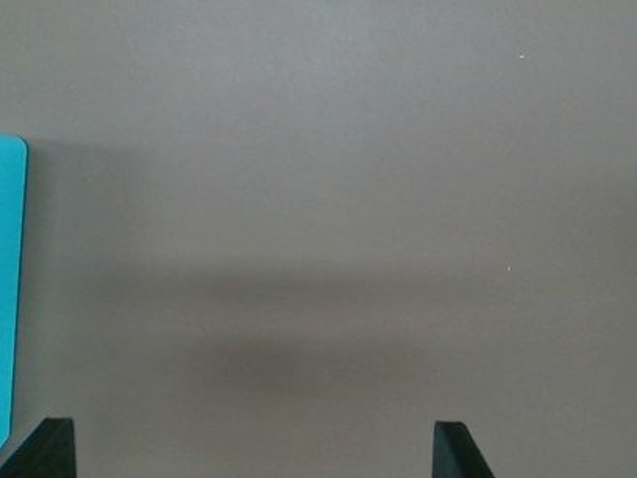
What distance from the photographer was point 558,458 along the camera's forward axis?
1.932ft

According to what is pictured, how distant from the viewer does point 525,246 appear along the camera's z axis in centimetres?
55.5

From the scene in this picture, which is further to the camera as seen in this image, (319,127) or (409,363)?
(409,363)

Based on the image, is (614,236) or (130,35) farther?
(614,236)

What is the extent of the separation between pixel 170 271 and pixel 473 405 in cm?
30.7

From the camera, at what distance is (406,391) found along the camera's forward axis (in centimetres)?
57.5

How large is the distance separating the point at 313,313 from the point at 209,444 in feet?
0.528

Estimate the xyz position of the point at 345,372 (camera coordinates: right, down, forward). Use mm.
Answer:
(25, 123, 571)

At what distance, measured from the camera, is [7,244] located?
1.659 feet

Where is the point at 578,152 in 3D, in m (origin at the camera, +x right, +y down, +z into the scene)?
(0.231, -0.078, 0.542)

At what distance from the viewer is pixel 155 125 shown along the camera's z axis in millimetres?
530

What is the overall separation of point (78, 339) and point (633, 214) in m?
0.520

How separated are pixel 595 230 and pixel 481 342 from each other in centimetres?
14.4

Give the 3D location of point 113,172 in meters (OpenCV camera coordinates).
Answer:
(-0.185, -0.060, 0.536)

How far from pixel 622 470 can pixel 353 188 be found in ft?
1.214

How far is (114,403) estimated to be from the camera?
1.877 ft

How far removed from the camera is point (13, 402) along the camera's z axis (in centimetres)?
56.9

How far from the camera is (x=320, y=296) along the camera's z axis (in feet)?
1.833

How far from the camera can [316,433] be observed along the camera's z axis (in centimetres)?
58.1

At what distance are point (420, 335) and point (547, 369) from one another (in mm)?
122
